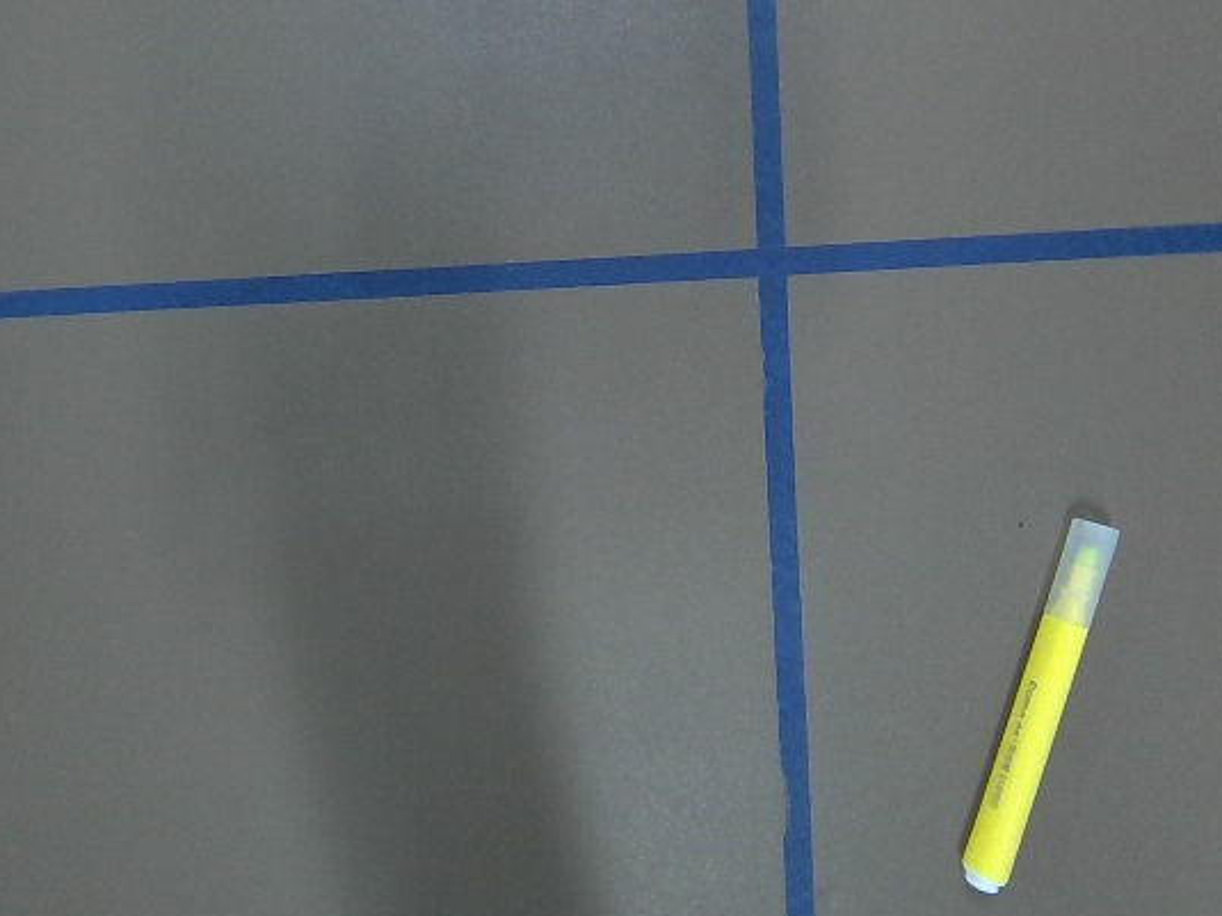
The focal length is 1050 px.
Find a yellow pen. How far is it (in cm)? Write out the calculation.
Pixel: (1042, 709)
Opposite edges: (979, 889), (1096, 521)
Span in the image = √((1096 − 979)² + (889 − 521)²) = 386 px
True span ≈ 13.3 cm
Distance from the camera = focal length × true span ÷ span in the image = 1050 × 13.3 ÷ 386 = 36.2 cm
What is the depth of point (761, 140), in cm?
37.5
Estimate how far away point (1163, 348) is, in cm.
36.8
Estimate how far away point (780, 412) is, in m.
0.38
